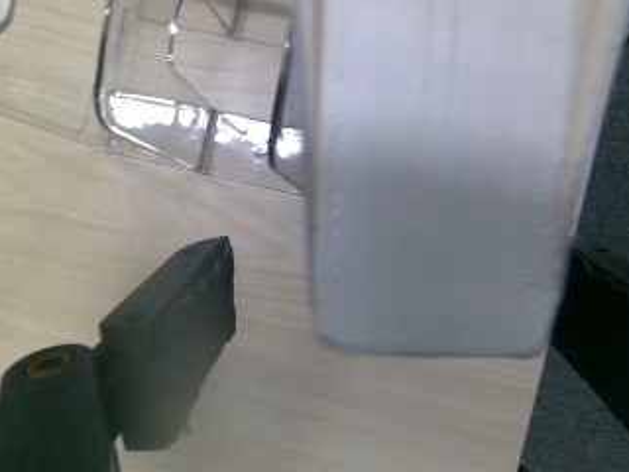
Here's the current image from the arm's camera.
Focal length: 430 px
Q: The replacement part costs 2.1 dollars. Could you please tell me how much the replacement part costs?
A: The replacement part costs 2.1 dollars.
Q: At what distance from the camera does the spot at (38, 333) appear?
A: 12.9 inches
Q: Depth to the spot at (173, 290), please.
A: 3.0 inches
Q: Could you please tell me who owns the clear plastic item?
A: I'm sorry, but the photo can't show who owns it.
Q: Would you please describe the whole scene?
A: A pale grey, blocky object is seen close up between dark gripper fingers, above a light wood-grain surface. A clear plastic item with raised edges rests on the surface near the top, and a dark, textured area is visible at the right.
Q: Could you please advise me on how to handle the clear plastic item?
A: Please lift it gently by its sturdier edges and avoid squeezing it, as clear plastic can scratch or crack.
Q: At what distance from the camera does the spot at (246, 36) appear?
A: 12.2 inches
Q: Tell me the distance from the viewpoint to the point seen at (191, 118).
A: 12.3 inches
